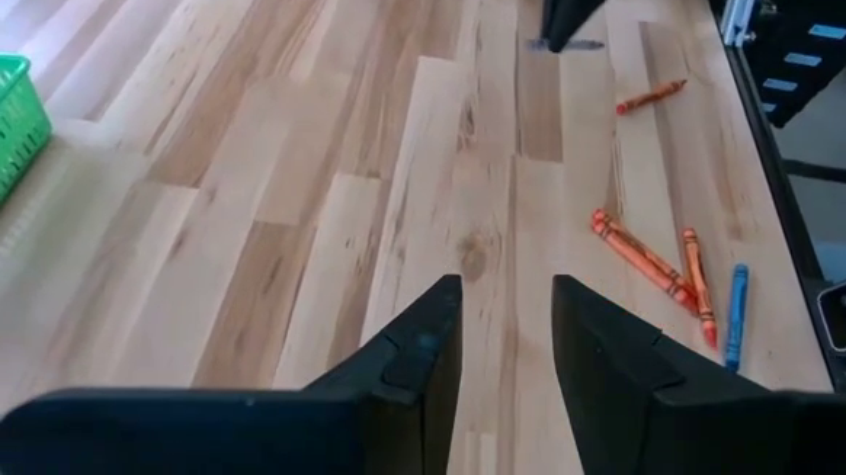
**Which half of the frame is the better place to drop a tool that must not touch the part of the green bin at (23, 118), left or right?**
right

**From the camera's view, to sweep the orange crayon at (692, 250) away from the gripper, do you sweep to the left?**
no

